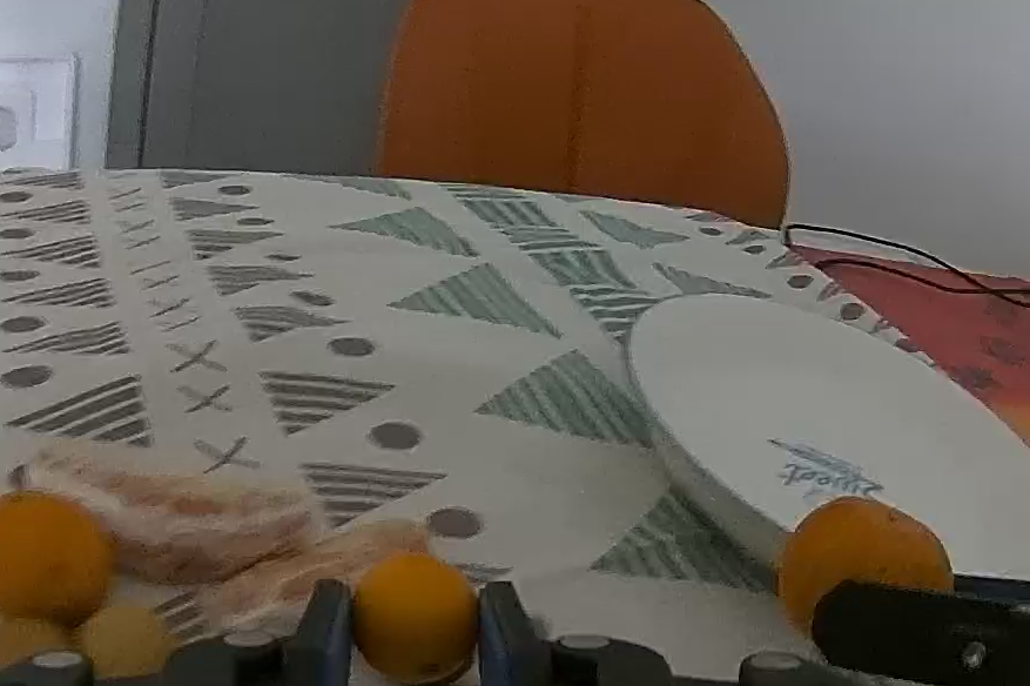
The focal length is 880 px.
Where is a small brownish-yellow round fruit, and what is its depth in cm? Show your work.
Pixel: (412, 610)
Endpoints: (415, 553), (415, 685)
Apparent span = 685 − 553 = 132 px
Physical span ≈ 2.2 cm
Distance = focal length × physical span ÷ apparent span = 880 × 2.2 ÷ 132 = 14.7 cm
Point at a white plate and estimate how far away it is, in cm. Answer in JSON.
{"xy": [778, 409], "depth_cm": 36.6}
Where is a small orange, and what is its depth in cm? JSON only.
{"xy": [855, 536], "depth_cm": 17.3}
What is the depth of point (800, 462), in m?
0.341
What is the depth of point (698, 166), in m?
0.864
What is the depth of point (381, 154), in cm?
70.0
